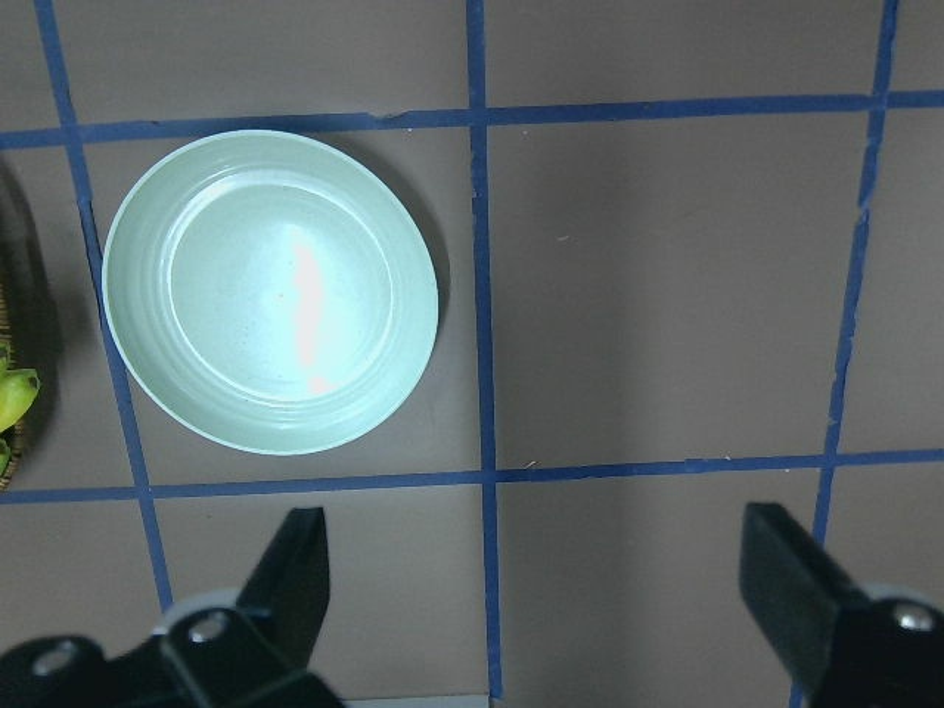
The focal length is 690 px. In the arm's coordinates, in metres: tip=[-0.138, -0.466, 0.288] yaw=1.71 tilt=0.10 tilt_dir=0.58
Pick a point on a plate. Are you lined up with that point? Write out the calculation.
Plate: pixel (270, 298)
Going straight down, the gripper lands at: (492, 279)
Error right in the picture ≈ -0.139 m
Error up in the picture ≈ -0.007 m
Picture right, in the arm's axes = (cos(yaw), sin(yaw)) = (cos(1.71), sin(1.71)) = (-0.139, 0.990)
Picture up, in the arm's axes = (-sin(yaw), cos(yaw)) = (-0.990, -0.139)
Move = error right × picture right + error up × picture up = -0.139 × (-0.139, 0.990) + (-0.007) × (-0.990, -0.139) = (0.026, -0.137) m
Goal = tip + move = (-0.138, -0.466) + (0.026, -0.137) = (-0.112, -0.603) m
Length of the move = √(0.026² + (-0.137)²) = 0.139 m
Lined up (within 0.02 m)? 0.139 ≥ 0.02, so no
